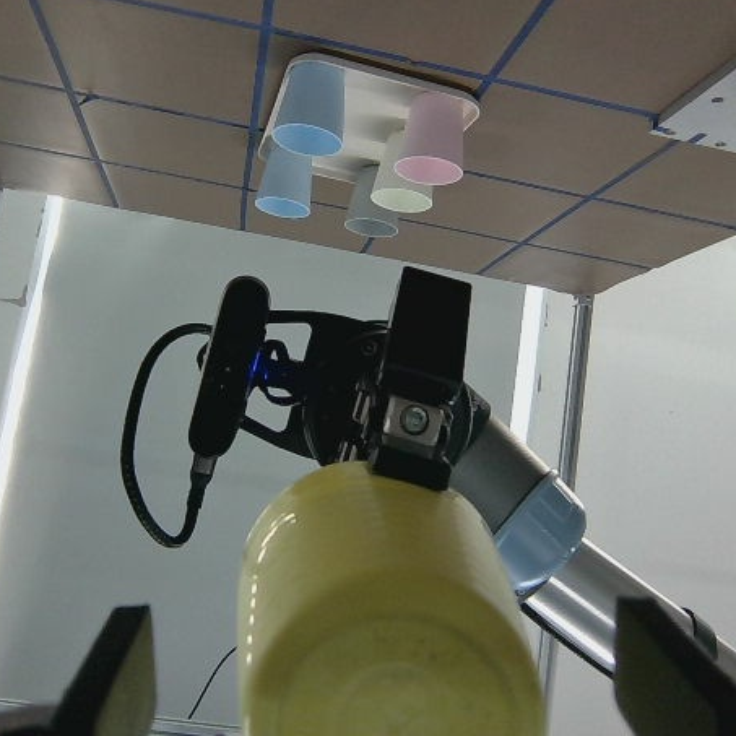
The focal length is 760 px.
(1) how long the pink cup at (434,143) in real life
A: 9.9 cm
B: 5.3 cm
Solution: A: 9.9 cm
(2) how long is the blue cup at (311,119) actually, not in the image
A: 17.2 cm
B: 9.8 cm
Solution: B: 9.8 cm
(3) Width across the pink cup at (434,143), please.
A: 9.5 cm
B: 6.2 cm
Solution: B: 6.2 cm
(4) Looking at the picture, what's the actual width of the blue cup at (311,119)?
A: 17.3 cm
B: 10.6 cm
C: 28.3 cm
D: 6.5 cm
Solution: D: 6.5 cm
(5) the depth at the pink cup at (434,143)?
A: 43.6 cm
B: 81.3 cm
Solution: B: 81.3 cm
